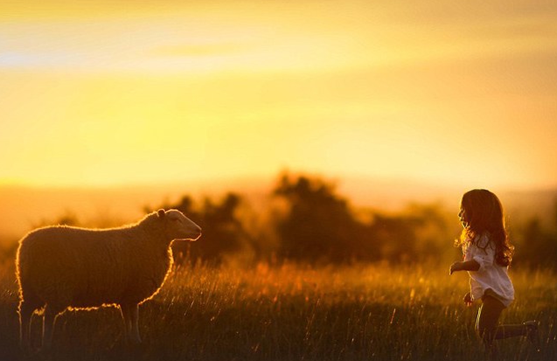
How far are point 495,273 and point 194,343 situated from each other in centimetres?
385

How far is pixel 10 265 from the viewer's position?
1626 cm

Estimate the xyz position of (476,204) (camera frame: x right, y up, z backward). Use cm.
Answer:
(233, -28, -1104)

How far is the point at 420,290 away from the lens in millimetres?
17288

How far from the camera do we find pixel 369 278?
18.5 m

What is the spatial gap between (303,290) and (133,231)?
4.22 metres

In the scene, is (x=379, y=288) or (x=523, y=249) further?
(x=523, y=249)

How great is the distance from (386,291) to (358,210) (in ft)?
121

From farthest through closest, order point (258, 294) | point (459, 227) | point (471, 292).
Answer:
point (459, 227)
point (258, 294)
point (471, 292)

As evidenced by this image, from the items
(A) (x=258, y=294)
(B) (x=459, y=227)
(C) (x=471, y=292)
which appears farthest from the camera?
(B) (x=459, y=227)

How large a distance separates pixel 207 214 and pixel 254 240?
3700mm

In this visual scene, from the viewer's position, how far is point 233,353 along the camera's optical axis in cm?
1172

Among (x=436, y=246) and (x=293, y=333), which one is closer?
(x=293, y=333)

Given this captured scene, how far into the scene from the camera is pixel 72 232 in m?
11.9

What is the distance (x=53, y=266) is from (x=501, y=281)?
5415mm

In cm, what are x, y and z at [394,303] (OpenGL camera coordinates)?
(190, -201, -1526)

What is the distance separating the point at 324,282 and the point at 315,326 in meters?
3.54

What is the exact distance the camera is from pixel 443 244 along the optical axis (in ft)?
165

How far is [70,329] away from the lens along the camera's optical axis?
12035 mm

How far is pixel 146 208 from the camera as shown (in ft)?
81.5

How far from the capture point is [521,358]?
1159 cm

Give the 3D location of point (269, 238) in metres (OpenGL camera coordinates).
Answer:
(-0.46, -3.03, -49.08)

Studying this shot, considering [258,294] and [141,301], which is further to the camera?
[258,294]
